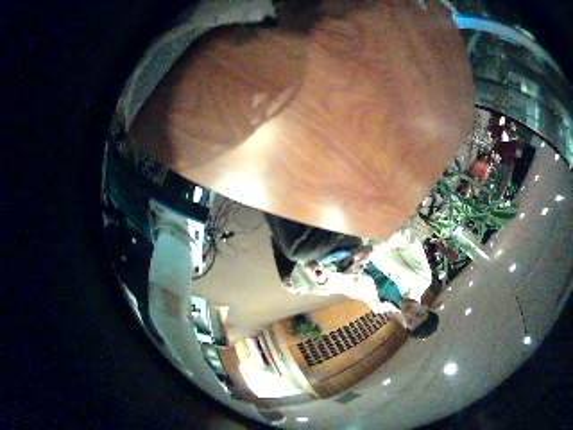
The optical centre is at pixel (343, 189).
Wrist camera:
Q1. What's the camera depth reading for the spot at pixel (382, 257)?
a: 406 millimeters
b: 693 millimeters
A1. b

Q2. For this image, is the spot at pixel (294, 70) less than 50 millimeters away from the camera?
a: Yes
b: No
A2. b

Q3. Who's closer to the camera, the spot at pixel (314, 103) or the spot at pixel (457, 135)?
a: the spot at pixel (314, 103)
b: the spot at pixel (457, 135)
A3. a

Q4. What distance is the spot at pixel (332, 68) from the camera at?
a: 51 millimeters
b: 111 millimeters
c: 11 millimeters
d: 24 millimeters
A4. b

Q5. Please report the distance between the lens and the spot at pixel (312, 128).
a: 138 millimeters
b: 530 millimeters
c: 271 millimeters
A5. a

Q6. What's the distance between the spot at pixel (414, 237) and the spot at pixel (312, 128)?
a: 1442 millimeters
b: 565 millimeters
c: 902 millimeters
A6. c

